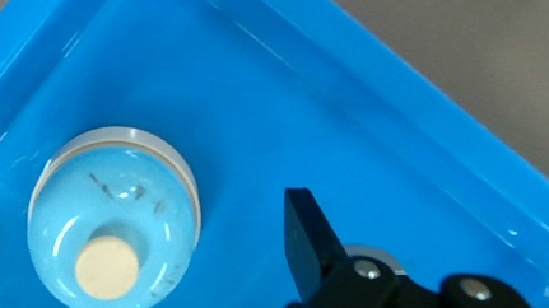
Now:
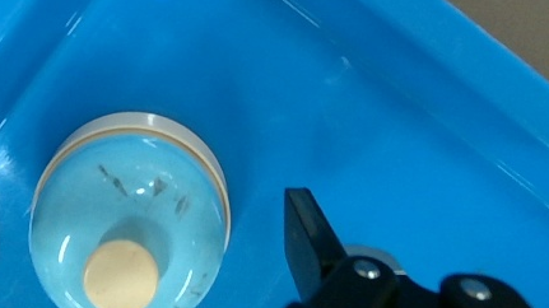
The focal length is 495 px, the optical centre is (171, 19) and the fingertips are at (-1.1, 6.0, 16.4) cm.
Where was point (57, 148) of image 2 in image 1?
[52, 157]
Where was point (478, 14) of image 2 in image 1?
[412, 48]
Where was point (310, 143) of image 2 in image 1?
[269, 152]
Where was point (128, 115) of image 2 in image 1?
[113, 129]
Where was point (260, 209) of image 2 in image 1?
[226, 210]
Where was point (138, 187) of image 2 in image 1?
[122, 191]
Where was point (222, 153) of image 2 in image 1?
[193, 161]
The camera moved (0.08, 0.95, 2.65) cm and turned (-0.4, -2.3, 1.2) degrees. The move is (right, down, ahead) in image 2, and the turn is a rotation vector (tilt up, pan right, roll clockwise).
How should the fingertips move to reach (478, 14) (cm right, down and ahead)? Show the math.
In image 1: (412, 48)
Lens distortion: small
Corrected for the turn = (412, 48) rotated by (0.4, 2.3, -1.2) degrees = (438, 40)
Parallax in x = 438 - 478 = -40 px
Pixels from centre = 438 - 171 = 267 px
Depth = (focal length * move right - pixels from centre * move ahead) / parallax = (495 * 0.08 - 267 * 2.65) / (-40) = (39.6 - 707.55) / (-40) = -667.95 / (-40) = 16.7 cm
Right of the camera = (x - centre x) * depth / focal length = (478 - 171) * 16.7 / 495 = 10.4 cm
Down from the camera = (y - centre y) * depth / focal length = (14 - 19) * 16.7 / 495 = -0.2 cm
From the fingertips = (right, down, depth) - fingertips = (10.4, -0.2, 16.7) - (-1.1, 6.0, 16.4) = (11.5, -6.2, 0.3) cm
Between the fingers? no
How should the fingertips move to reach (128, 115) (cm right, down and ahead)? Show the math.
In image 1: (113, 129)
Lens distortion: small
Corrected for the turn = (113, 129) rotated by (0.4, 2.3, -1.2) degrees = (135, 126)
Parallax in y = 126 - 115 = 11 px
Pixels from centre = 126 - 19 = 107 px
Depth = (focal length * move down - pixels from centre * move ahead) / parallax = (495 * 0.95 - 107 * 2.65) / 11 = (470.25 - 283.55) / 11 = 186.7 / 11 = 17.0 cm
Right of the camera = (x - centre x) * depth / focal length = (128 - 171) * 17.0 / 495 = -1.5 cm
Down from the camera = (y - centre y) * depth / focal length = (115 - 19) * 17.0 / 495 = 3.3 cm
From the fingertips = (right, down, depth) - fingertips = (-1.5, 3.3, 17.0) - (-1.1, 6.0, 16.4) = (-0.4, -2.7, 0.6) cm
Between the fingers? no
